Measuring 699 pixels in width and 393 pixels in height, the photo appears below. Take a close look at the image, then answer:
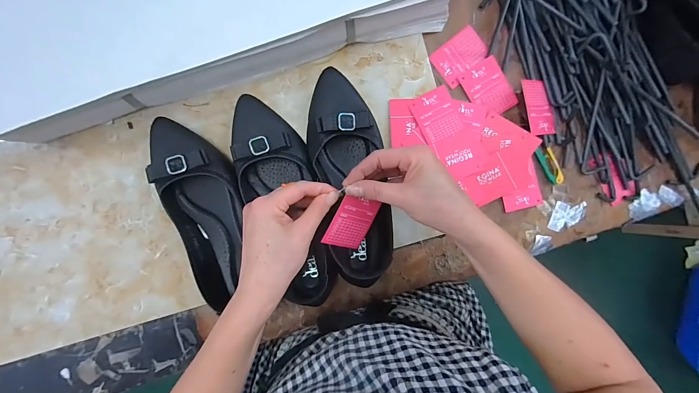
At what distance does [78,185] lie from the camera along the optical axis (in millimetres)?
386

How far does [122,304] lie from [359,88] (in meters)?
0.408

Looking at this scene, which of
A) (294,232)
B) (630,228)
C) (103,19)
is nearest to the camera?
(294,232)

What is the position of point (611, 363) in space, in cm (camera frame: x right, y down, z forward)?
(24.0, 15.3, 28.3)

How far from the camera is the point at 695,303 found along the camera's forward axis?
3.575ft

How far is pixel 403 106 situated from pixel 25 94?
47.4cm

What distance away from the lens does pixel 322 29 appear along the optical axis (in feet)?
1.144

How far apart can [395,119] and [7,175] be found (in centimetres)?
48.8

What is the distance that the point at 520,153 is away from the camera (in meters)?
0.395

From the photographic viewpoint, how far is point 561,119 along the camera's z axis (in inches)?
16.42

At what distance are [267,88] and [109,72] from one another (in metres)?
0.287

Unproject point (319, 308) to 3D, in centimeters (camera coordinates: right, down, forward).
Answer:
(-3.9, 14.8, 40.8)

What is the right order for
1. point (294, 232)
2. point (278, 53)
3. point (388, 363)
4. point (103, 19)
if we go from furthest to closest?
point (103, 19), point (278, 53), point (294, 232), point (388, 363)

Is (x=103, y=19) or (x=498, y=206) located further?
(x=103, y=19)

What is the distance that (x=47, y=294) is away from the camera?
38.4 cm

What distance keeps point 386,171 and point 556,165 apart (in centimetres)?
25.3

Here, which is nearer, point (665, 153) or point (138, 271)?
point (138, 271)

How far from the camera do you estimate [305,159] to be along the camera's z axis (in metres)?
0.369

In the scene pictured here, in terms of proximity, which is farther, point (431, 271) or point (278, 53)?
point (431, 271)

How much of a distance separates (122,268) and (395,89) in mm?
415

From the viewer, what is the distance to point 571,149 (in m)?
0.418

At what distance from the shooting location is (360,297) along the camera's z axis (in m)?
0.408

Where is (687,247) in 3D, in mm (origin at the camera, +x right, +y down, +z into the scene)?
(1291, 193, 1179)
